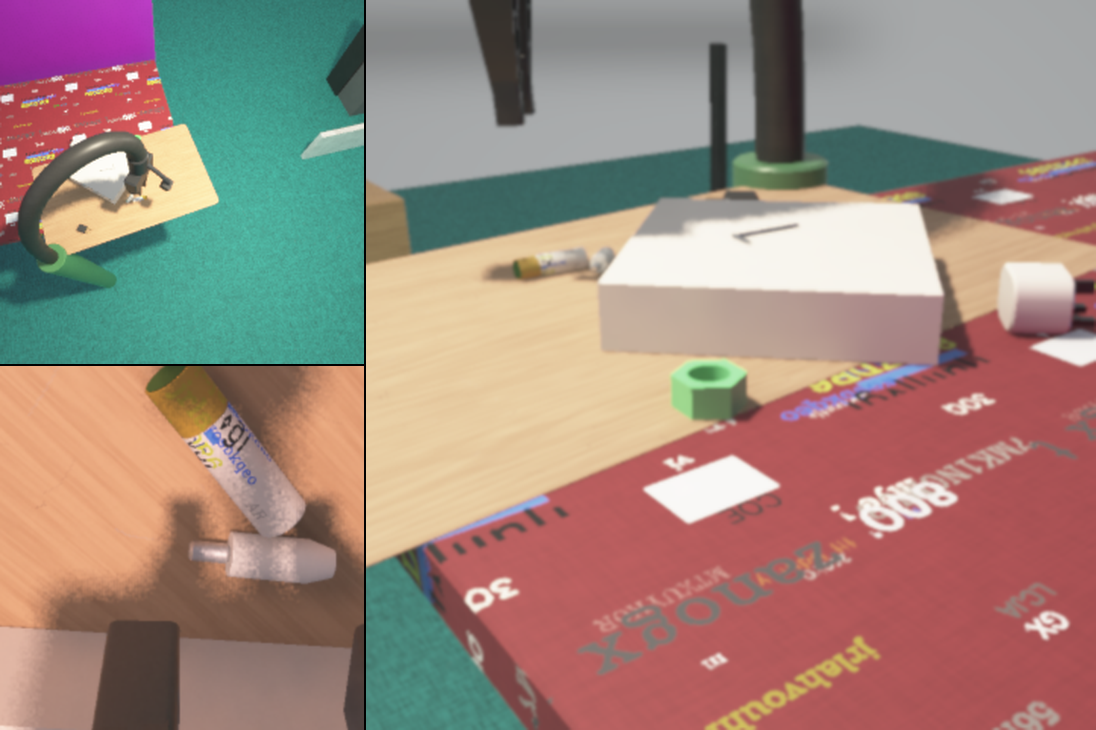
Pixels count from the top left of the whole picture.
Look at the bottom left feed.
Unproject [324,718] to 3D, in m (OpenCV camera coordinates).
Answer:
(0.038, 0.046, 0.218)

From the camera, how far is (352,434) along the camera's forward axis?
0.675ft

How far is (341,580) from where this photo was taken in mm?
231

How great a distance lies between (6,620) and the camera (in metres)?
0.24

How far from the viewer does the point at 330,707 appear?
22.2 cm

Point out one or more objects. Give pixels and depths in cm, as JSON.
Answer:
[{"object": "plug", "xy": [268, 558], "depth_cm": 21.3}, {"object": "battery", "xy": [226, 444], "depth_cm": 19.1}]

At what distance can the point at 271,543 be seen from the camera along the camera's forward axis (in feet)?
0.70

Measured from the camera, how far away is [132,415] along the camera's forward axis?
0.20m

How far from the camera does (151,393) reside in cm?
18.6

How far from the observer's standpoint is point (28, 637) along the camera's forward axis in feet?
0.77
